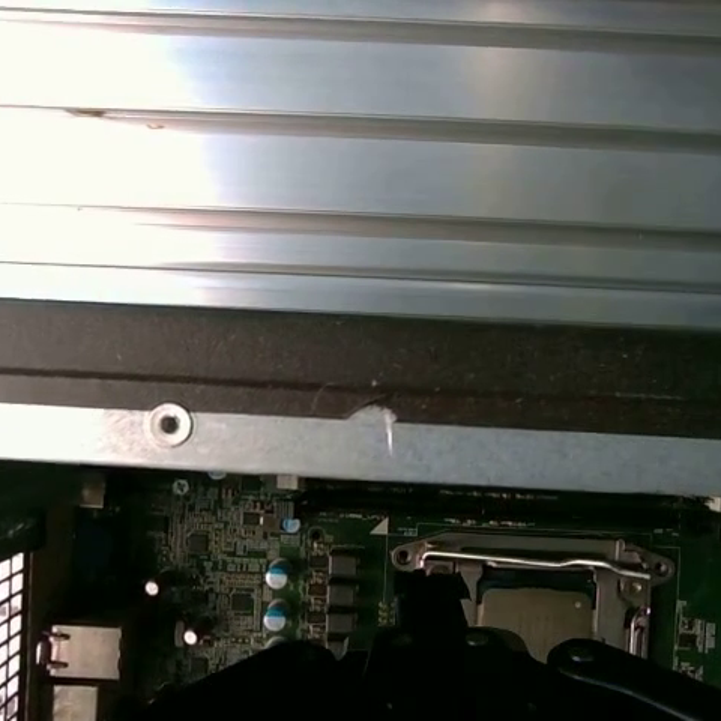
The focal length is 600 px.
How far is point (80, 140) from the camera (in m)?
0.239
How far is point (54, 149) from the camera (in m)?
0.239
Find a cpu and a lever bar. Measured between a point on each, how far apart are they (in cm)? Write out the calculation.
Cpu: at (527, 616), depth ≈ 20.7 cm
Lever bar: at (527, 564), depth ≈ 21.2 cm
Difference across the image ≈ 1.7 cm
Depth difference = 21.2 - 20.7 = 0.5 cm
Total distance = √(difference across the image² + depth difference²) = √(1.7² + 0.5²) = 1.8 cm
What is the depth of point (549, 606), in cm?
20.8
